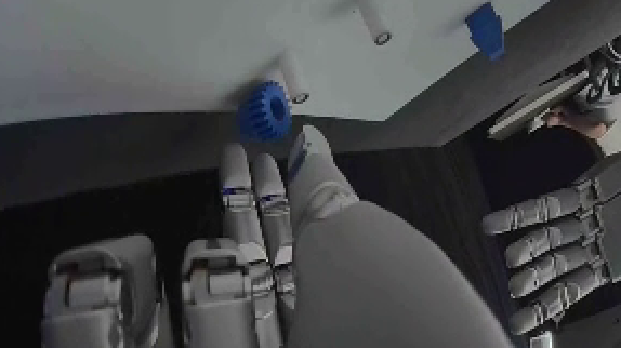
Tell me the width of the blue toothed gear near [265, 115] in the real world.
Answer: 2.5 centimetres
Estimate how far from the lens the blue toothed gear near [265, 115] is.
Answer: 12.7 centimetres
